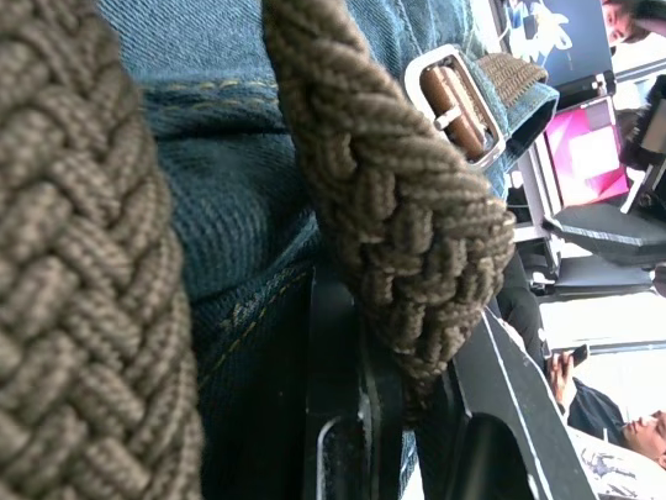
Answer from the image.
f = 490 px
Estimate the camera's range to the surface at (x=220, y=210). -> 2.7 in
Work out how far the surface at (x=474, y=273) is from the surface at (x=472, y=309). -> 0.2 in
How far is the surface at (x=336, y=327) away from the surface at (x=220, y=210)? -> 0.9 in
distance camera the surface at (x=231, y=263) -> 2.7 in
